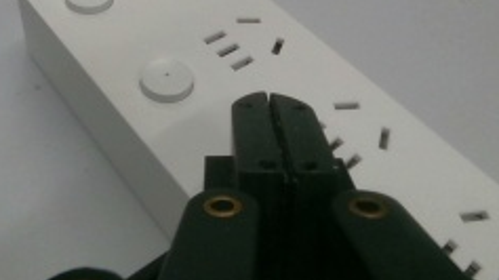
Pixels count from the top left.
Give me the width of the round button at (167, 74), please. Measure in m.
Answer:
It's about 0.014 m across.
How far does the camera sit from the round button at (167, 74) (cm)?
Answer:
12.3 cm or so.
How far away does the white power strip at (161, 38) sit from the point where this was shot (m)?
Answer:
It's roughly 0.134 m from the lens.
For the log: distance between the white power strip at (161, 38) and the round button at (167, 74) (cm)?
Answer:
Close to 1.6 cm.
